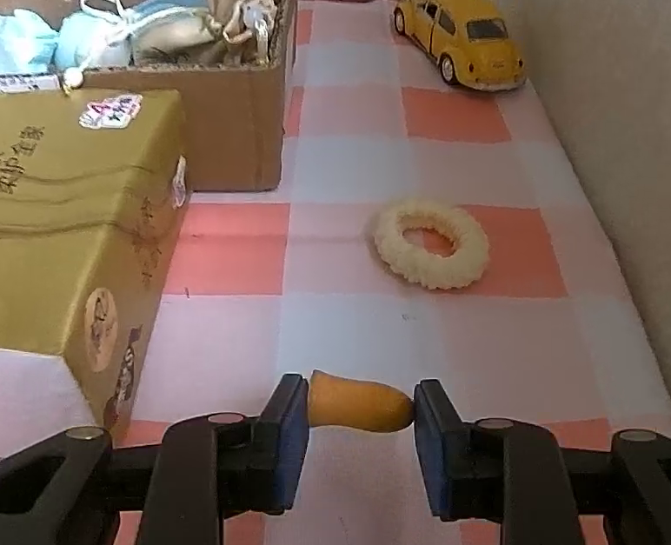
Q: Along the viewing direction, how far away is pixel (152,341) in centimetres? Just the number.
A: 22
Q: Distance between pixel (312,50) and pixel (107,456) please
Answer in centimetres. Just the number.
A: 35
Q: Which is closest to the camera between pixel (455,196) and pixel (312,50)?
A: pixel (455,196)
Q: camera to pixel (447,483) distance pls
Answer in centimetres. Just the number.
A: 10
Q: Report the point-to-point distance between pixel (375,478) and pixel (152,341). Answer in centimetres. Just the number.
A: 9
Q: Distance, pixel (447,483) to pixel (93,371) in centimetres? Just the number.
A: 11
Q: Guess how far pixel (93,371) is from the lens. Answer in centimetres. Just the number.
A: 17
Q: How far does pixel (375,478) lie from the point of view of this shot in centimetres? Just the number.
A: 19
